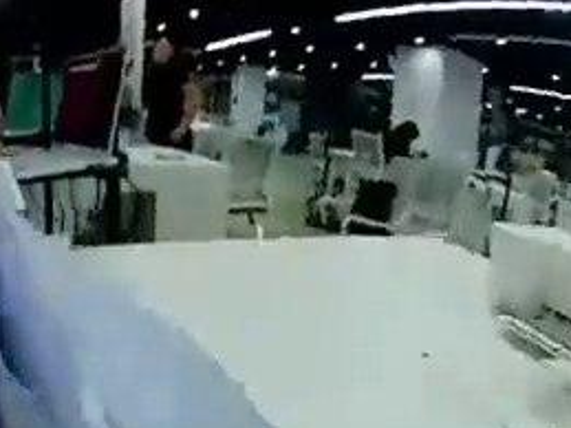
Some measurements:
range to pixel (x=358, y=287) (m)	0.756
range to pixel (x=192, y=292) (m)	0.637
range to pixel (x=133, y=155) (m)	2.540
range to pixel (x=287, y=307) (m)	0.631
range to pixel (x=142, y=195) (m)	2.146
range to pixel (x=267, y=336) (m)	0.534
